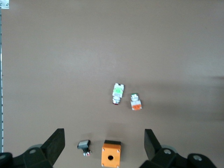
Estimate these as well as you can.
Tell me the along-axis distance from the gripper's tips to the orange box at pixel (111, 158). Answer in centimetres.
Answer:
34.4
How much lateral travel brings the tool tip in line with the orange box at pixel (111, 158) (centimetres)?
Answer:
0.2 to the right
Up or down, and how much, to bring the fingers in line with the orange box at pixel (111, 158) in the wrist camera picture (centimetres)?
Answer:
25.5 down
